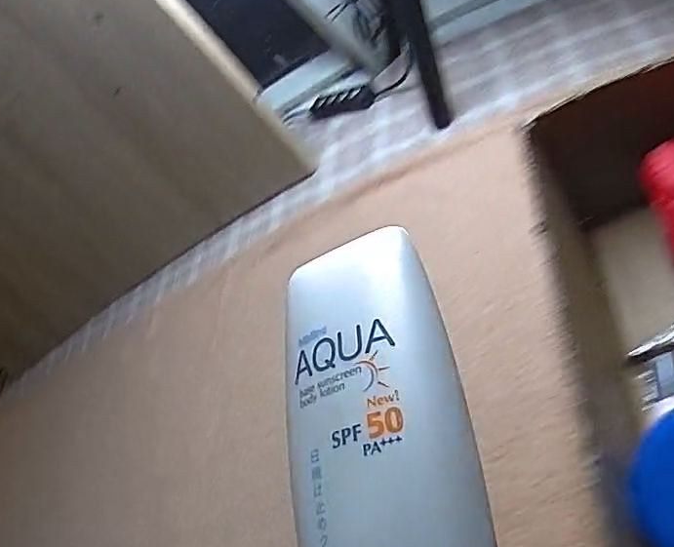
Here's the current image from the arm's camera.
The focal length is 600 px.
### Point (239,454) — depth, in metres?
0.332

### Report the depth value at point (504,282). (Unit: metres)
0.277

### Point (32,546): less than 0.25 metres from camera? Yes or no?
No.

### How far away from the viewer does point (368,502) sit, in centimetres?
10.6

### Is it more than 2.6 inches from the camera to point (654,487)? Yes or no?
Yes.

